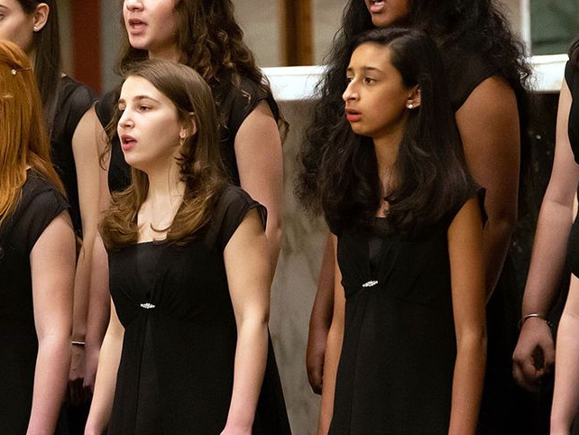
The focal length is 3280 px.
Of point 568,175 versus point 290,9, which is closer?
point 568,175

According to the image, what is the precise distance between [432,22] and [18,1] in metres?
1.62

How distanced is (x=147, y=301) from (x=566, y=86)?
1.22m

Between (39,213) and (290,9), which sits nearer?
(39,213)

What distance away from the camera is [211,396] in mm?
7794

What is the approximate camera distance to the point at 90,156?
904 cm

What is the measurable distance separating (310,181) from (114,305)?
2.45ft

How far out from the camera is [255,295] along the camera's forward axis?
7.71 meters

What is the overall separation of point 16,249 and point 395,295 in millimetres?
1169

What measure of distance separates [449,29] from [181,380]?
1194mm

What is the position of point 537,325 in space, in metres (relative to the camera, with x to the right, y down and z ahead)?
(0.60, 0.26, 7.91)

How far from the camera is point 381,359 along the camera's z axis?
747cm

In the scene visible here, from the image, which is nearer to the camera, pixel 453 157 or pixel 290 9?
pixel 453 157

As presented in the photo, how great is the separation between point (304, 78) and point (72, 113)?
1.36m

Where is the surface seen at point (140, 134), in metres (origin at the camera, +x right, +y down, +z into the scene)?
(-0.36, -0.20, 7.89)

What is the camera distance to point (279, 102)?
10334 millimetres

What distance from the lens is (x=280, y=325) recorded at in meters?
10.3

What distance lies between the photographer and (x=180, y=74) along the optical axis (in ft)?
26.3

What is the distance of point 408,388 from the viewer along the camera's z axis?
745 cm

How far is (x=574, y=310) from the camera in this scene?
7.33 metres

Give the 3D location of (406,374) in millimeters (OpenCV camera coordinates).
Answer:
(266, 358, 7458)
